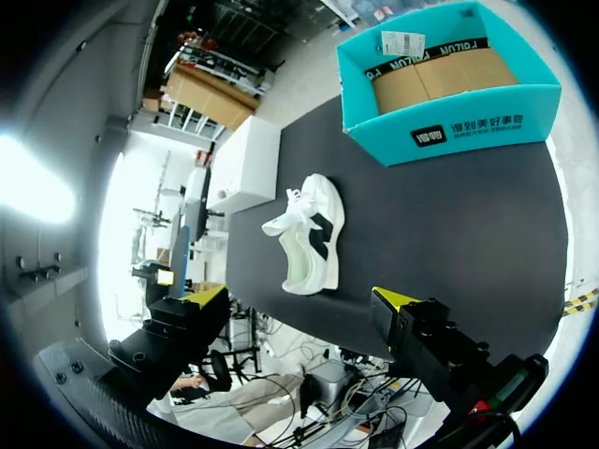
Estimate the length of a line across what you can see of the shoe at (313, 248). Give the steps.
True size ~ 24.4 cm
Opposite edges: (293, 190), (327, 288)
Size in the image = sqrt((327 - 293)**2 + (288 - 190)**2) = 104 px
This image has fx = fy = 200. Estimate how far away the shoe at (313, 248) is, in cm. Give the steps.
Depth = focal length * true size / size in the image = 200 * 24.4 / 104 = 46.9 cm
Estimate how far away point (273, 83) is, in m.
2.81
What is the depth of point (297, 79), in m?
2.27
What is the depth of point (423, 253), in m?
0.31
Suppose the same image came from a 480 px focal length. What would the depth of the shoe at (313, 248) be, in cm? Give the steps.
Depth = focal length * true size / size in the image = 480 * 24.4 / 104 = 112.6 cm
